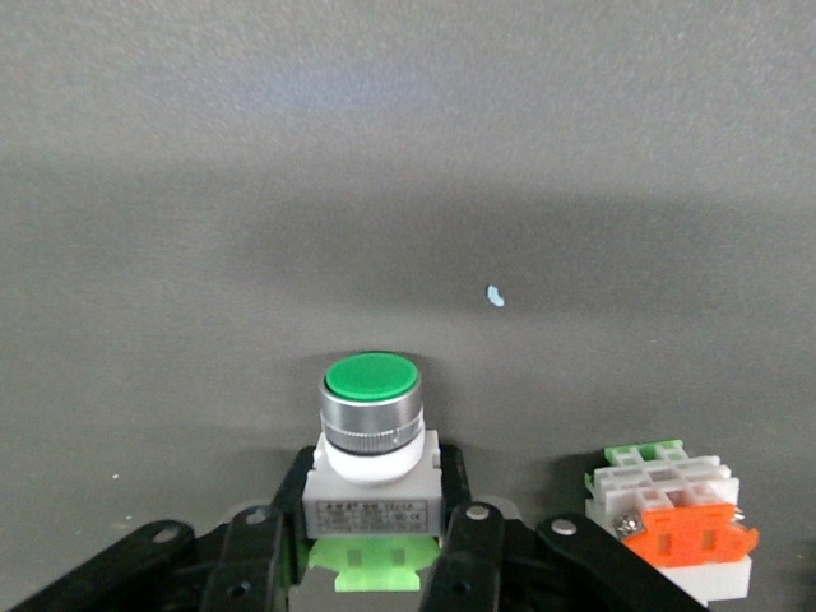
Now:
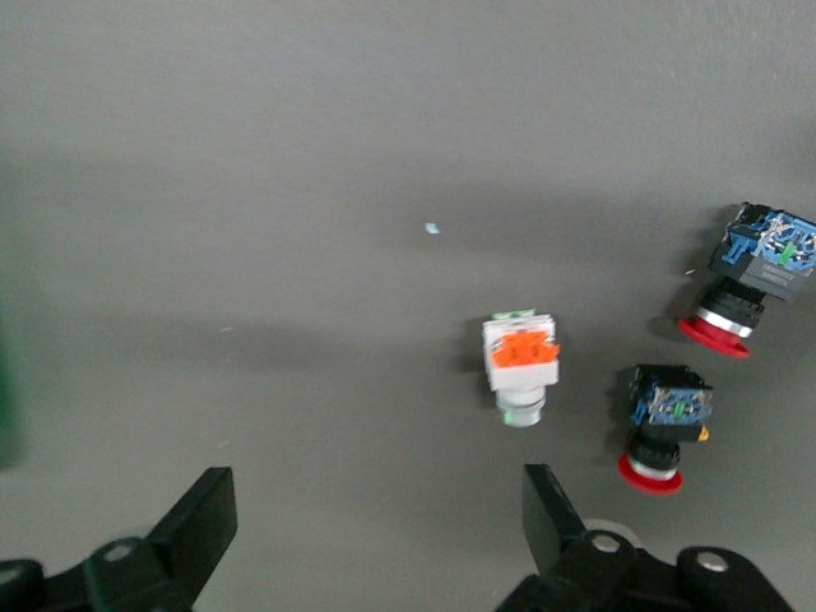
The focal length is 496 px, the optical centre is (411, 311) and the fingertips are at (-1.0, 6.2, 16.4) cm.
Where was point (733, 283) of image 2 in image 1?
out of view
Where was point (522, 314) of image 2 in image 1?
[662, 451]
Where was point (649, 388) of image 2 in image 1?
out of view
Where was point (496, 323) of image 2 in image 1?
[619, 472]
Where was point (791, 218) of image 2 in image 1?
out of view
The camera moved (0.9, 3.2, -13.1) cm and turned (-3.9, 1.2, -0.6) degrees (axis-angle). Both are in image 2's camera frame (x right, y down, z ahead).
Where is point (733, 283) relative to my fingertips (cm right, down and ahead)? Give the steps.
Same point in image 1: out of view, so can't triangulate
Depth by eye: about 26.4 cm
Right of the camera: about 17.3 cm
Down from the camera: about -1.5 cm
From the fingertips = (right, down, depth) - fingertips = (17.3, -1.5, 26.4) - (-1.0, 6.2, 16.4) = (18.3, -7.7, 10.0) cm
Between the fingers? no
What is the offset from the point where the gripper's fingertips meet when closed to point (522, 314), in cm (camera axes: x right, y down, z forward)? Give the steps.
Same point in image 1: (662, 451)
Lens distortion: small
Corrected for the turn = (662, 451) rotated by (3.9, -1.2, 0.6) degrees = (644, 416)
Disparity in x = 644 - 522 = 122 px
Pixels from centre = 644 - 411 = 233 px
Depth = (focal length * move right - pixels from centre * move ahead) / disparity = (496 * 0.9 - 233 * (-13.1)) / 122 = (446.4 - (-3052.3)) / 122 = 3498.7 / 122 = 28.7 cm
Right of the camera = (x - centre x) * depth / focal length = (522 - 411) * 28.7 / 496 = 6.4 cm
Down from the camera = (y - centre y) * depth / focal length = (314 - 311) * 28.7 / 496 = 0.2 cm
From the fingertips = (right, down, depth) - fingertips = (6.4, 0.2, 28.7) - (-1.0, 6.2, 16.4) = (7.4, -6.0, 12.3) cm
Between the fingers? no
